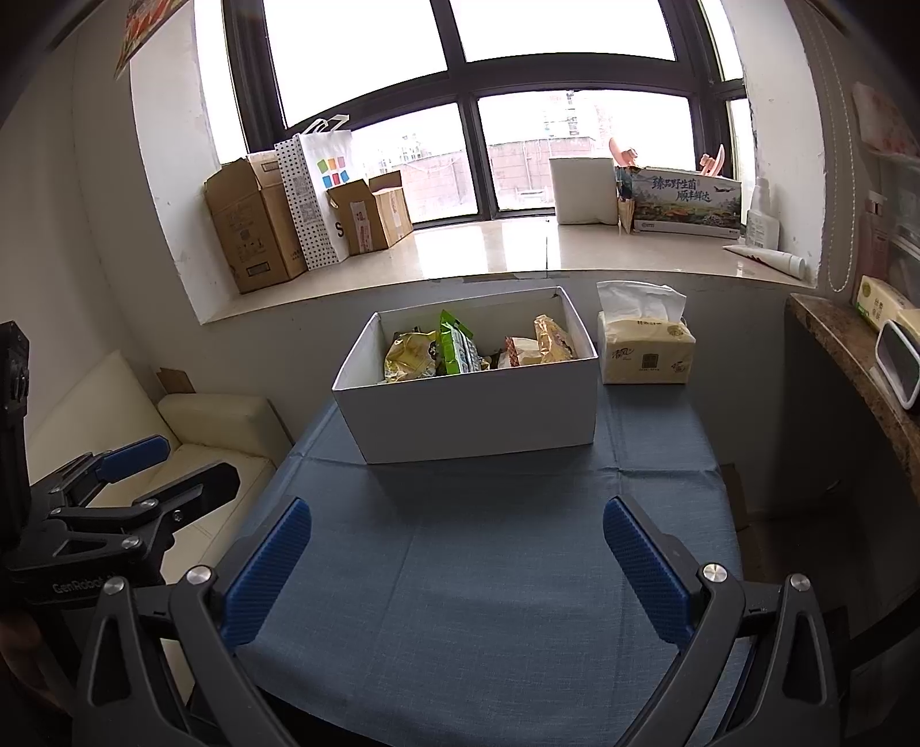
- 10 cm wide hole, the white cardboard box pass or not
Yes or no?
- No
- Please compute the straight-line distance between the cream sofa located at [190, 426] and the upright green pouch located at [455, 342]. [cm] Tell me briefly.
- 108.7 cm
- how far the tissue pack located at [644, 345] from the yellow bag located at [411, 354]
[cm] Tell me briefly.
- Looks like 31.2 cm.
